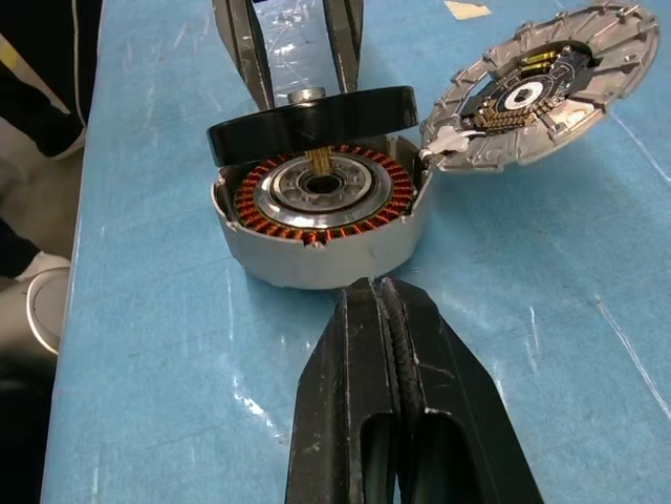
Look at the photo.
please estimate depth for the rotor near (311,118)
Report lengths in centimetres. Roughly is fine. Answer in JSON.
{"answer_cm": 12}
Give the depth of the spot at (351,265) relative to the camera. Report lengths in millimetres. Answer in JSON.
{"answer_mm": 154}
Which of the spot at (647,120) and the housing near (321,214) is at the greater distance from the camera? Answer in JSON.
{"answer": "spot at (647,120)"}
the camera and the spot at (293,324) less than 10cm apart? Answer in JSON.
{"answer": false}
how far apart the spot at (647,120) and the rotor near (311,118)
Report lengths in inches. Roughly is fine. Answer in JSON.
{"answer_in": 8}
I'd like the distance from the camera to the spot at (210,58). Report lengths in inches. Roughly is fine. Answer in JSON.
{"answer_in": 11}
